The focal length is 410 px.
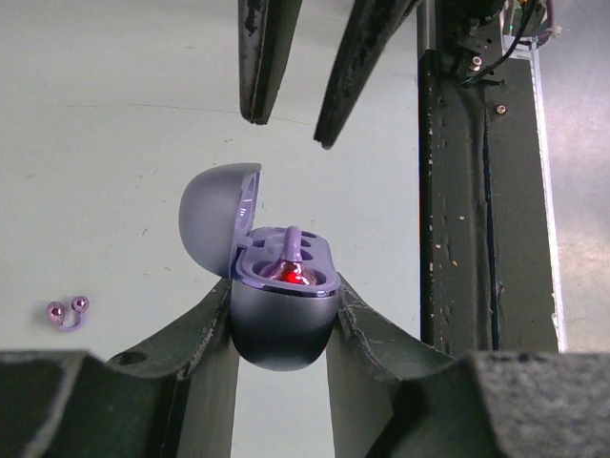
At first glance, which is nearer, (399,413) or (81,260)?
(399,413)

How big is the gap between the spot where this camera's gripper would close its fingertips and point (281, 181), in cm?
23.2

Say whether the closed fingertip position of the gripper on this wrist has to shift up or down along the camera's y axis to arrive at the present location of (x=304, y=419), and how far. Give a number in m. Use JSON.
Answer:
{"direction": "down", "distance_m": 0.131}

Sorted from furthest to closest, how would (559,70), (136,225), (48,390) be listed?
(559,70), (136,225), (48,390)

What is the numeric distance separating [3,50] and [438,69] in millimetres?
420

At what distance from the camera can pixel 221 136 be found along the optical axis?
0.38 m

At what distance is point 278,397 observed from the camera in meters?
0.32

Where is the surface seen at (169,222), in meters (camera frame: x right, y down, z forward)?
(-0.116, -0.005, 0.345)

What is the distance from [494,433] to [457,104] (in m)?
0.44

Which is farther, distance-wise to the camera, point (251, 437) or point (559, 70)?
point (559, 70)

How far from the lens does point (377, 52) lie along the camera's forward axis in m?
0.08

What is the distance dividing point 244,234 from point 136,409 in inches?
2.61

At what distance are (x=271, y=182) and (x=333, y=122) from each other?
282 millimetres

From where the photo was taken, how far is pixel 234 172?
0.352ft

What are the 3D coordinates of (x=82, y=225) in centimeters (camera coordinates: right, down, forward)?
(-18.5, -0.3, 33.2)

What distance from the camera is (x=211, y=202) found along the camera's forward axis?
0.328 feet

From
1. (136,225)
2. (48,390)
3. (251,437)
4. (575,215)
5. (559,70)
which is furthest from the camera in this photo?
(559,70)

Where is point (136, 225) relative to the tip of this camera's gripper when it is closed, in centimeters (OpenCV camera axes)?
(-13.5, -2.2, 19.1)

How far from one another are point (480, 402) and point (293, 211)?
333 mm

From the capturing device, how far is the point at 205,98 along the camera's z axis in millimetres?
382

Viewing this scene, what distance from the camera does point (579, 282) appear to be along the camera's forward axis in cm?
39.1

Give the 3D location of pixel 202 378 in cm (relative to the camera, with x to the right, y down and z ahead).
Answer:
(-2.0, 2.9, 7.9)

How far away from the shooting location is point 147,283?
0.33m

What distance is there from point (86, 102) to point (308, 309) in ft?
1.17

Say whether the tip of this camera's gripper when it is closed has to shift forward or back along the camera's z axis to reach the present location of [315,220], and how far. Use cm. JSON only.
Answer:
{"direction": "forward", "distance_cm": 21.9}

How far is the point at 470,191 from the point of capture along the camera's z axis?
0.40 metres
